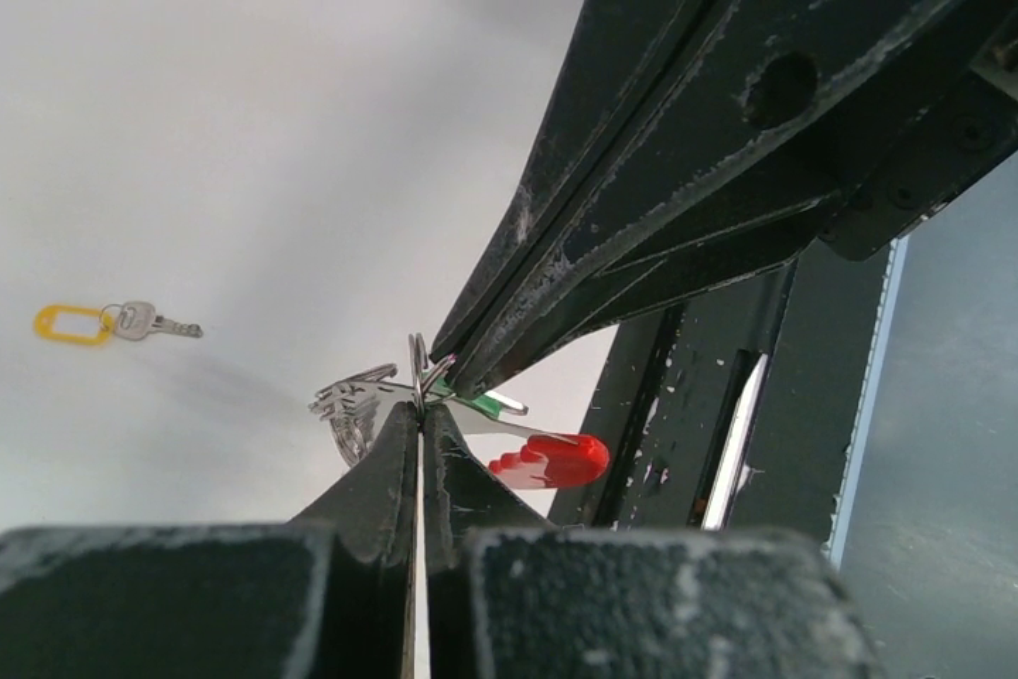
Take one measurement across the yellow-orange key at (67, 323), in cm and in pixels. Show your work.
True span ≈ 4.9 cm
Edges: (34, 320), (110, 328)
Apparent span = sqrt((110 - 34)^2 + (328 - 320)^2) = 76 px
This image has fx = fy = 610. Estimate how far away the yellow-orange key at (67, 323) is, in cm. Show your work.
Distance from the camera = focal length * true span / apparent span = 610 * 4.9 / 76 = 39.3 cm
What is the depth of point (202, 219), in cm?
40.2
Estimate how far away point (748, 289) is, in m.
0.40
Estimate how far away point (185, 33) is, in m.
0.45
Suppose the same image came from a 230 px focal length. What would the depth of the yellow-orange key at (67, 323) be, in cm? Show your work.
Distance from the camera = focal length * true span / apparent span = 230 * 4.9 / 76 = 14.8 cm
